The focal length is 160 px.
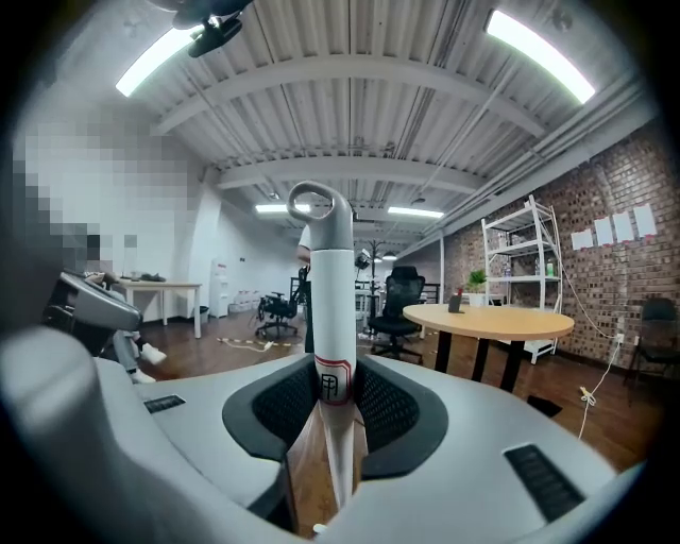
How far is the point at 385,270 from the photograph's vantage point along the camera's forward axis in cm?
619.7

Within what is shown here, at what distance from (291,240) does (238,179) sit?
4491mm

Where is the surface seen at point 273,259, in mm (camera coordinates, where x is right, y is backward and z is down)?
(-2678, -6476, -515)

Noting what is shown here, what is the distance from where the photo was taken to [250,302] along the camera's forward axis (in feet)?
16.532

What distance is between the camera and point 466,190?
103.73 inches

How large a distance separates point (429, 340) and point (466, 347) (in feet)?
2.201

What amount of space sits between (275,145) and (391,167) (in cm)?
220.3

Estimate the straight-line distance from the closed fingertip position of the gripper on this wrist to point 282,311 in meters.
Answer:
2.861

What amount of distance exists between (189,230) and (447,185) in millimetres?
5404

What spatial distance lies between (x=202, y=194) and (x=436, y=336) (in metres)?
5.695

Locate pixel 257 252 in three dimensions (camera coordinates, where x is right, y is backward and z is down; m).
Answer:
(-2.919, -5.513, -0.723)

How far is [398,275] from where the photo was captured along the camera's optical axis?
2297 millimetres

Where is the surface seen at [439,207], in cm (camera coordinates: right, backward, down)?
(309.2, -418.3, -194.9)

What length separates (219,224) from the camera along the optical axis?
359.4 centimetres

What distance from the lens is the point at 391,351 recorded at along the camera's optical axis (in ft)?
6.208

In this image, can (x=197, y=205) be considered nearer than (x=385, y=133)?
No

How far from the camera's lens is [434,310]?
3.305 ft

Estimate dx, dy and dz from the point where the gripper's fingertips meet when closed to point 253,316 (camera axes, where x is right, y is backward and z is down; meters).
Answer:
(-2.249, -3.849, 1.137)

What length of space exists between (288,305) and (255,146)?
3.059m

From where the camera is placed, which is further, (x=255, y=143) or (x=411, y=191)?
(x=411, y=191)

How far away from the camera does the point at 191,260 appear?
261.6 centimetres

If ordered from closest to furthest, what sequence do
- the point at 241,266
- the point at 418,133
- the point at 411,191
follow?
the point at 418,133 < the point at 411,191 < the point at 241,266

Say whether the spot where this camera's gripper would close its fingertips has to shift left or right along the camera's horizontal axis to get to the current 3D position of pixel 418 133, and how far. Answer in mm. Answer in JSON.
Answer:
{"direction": "right", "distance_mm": 1320}

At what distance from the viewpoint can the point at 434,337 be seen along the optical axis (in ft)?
8.977

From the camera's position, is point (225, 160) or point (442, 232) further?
point (442, 232)

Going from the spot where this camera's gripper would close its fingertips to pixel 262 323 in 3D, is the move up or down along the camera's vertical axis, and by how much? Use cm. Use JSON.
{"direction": "down", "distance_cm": 113.2}

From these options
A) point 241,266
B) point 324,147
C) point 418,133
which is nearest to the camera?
point 418,133
